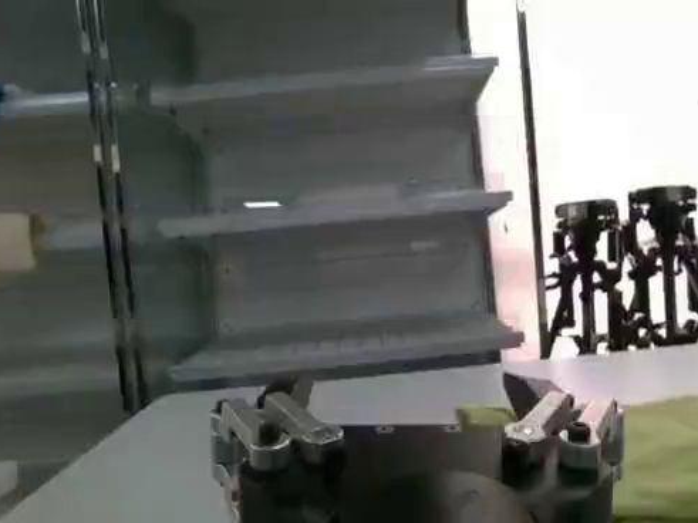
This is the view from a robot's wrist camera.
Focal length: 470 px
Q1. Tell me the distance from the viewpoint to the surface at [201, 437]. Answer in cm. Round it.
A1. Measured from the camera, the surface at [201, 437] is 57 cm away.

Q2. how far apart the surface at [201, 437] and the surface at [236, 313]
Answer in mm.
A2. A straight line from the surface at [201, 437] to the surface at [236, 313] would be 985 mm long.

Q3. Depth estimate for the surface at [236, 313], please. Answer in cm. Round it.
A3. The surface at [236, 313] appears at a camera distance of 154 cm.

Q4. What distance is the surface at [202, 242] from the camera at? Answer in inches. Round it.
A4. From where the picture was taken, the surface at [202, 242] is about 59 in away.

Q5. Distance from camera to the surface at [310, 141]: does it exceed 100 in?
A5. No.

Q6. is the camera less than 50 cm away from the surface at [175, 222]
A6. No.

